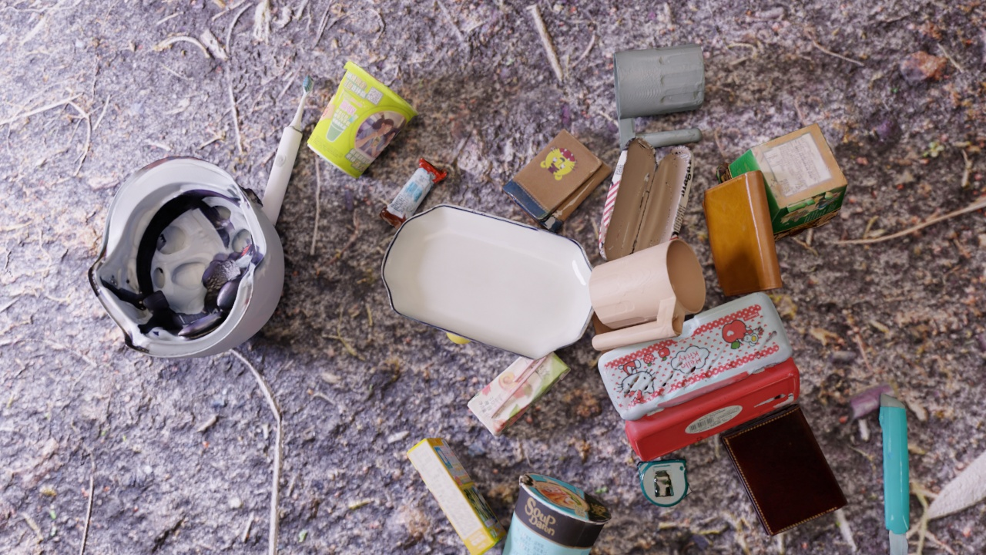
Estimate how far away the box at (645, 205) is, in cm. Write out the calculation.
Edge pixels: (645, 135), (611, 260)
Physical size ≈ 15.6 cm
Apparent size = √((645 - 611)² + (260 - 135)²) = 130 px
Focal length ≈ 710 px
Distance = focal length × physical size / apparent size = 710 × 15.6 / 130 = 85.2 cm
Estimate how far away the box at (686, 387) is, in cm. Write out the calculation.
Edge pixels: (616, 410), (789, 341)
Physical size ≈ 20.6 cm
Apparent size = √((789 - 616)² + (410 - 341)²) = 186 px
Distance = focal length × physical size / apparent size = 710 × 20.6 / 186 = 78.6 cm
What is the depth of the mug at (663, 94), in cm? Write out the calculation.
Edge pixels: (657, 48), (657, 148)
Physical size ≈ 12.5 cm
Apparent size = 148 - 48 = 100 px
Distance = focal length × physical size / apparent size = 710 × 12.5 / 100 = 88.8 cm
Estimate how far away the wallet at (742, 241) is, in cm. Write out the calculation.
Edge pixels: (731, 178), (752, 292)
Physical size ≈ 13.4 cm
Apparent size = √((752 - 731)² + (292 - 178)²) = 116 px
Distance = focal length × physical size / apparent size = 710 × 13.4 / 116 = 82.0 cm
